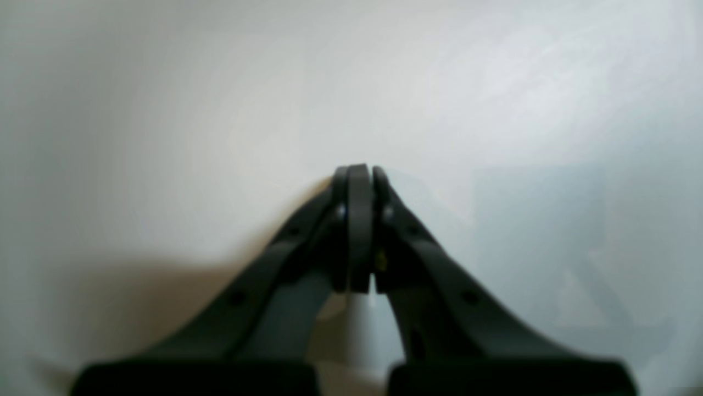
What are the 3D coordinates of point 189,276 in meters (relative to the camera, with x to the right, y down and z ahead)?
(-0.091, 0.041, 0.161)

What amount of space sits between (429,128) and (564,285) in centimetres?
8.8

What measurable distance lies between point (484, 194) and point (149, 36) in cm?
17.3

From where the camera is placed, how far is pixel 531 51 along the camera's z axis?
4.55 inches

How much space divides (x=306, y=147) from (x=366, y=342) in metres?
0.099

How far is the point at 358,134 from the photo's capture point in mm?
132

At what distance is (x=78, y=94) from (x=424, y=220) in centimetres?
18.9

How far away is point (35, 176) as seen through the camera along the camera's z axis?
16.8 cm

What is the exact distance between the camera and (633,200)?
11.7 cm

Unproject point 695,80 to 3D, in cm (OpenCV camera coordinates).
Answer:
(12.5, -4.5, 10.7)

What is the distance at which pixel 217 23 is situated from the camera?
136 millimetres

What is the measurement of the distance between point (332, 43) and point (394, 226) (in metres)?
0.088

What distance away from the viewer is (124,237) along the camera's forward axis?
0.163m

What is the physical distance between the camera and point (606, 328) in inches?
4.95

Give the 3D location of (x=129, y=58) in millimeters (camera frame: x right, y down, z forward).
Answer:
(-113, -71, 146)

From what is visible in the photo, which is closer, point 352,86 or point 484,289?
point 484,289

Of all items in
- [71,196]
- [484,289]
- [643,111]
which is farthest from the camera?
[71,196]

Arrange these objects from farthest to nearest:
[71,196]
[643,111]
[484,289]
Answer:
[71,196] → [643,111] → [484,289]

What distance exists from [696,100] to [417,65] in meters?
0.104

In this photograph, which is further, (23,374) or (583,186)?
(23,374)

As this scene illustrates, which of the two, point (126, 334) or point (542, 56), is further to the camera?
point (126, 334)

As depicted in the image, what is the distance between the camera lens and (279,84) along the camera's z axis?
13.5 centimetres

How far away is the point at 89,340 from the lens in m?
0.179
